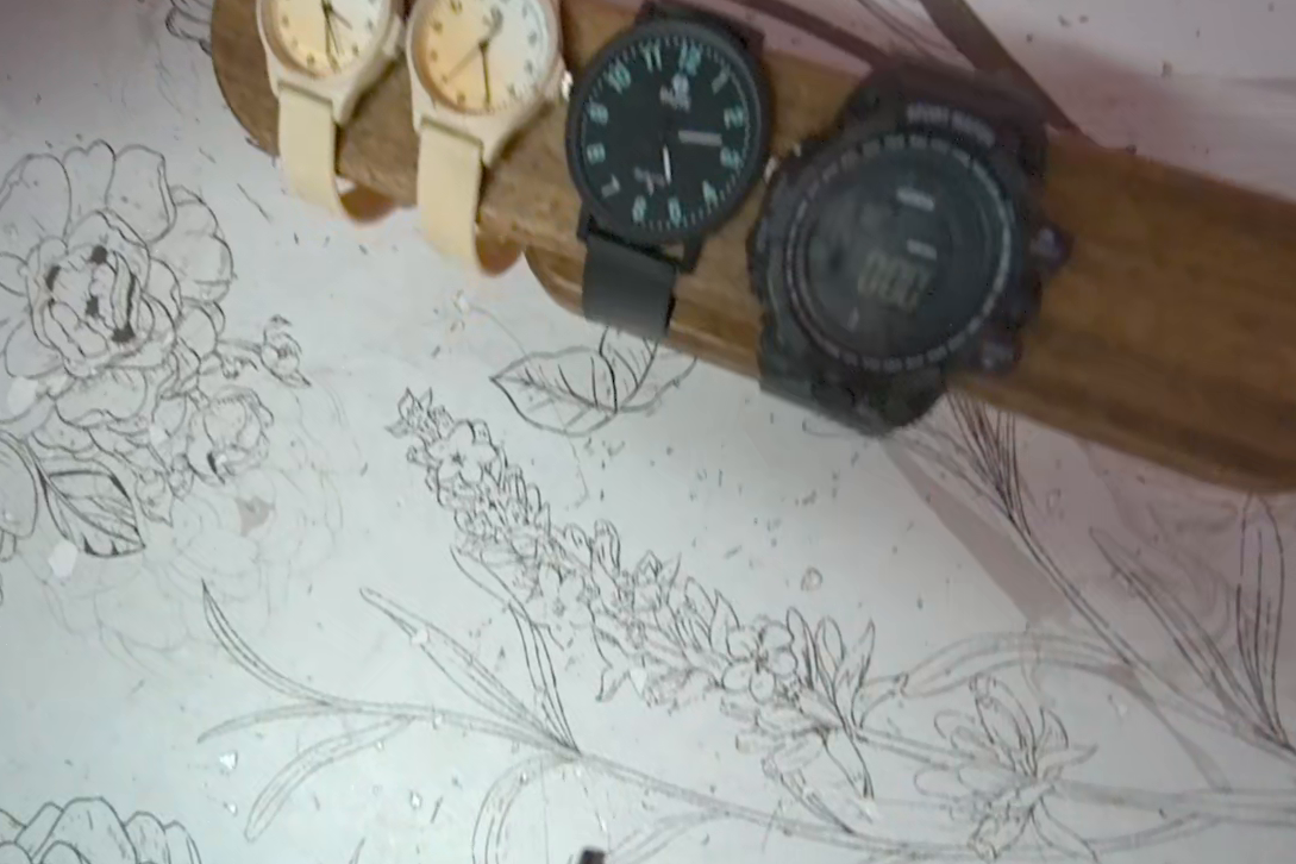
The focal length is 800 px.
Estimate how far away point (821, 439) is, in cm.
23.8
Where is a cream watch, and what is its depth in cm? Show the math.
Location: (486, 18)
Endpoints: (413, 109), (551, 101)
Apparent size = sqrt((551 - 413)^2 + (109 - 101)^2) = 138 px
Actual size: about 2.8 cm
Distance from the camera = focal length * actual size / apparent size = 800 * 2.8 / 138 = 16.2 cm
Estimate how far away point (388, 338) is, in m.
0.263
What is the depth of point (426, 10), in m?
0.165
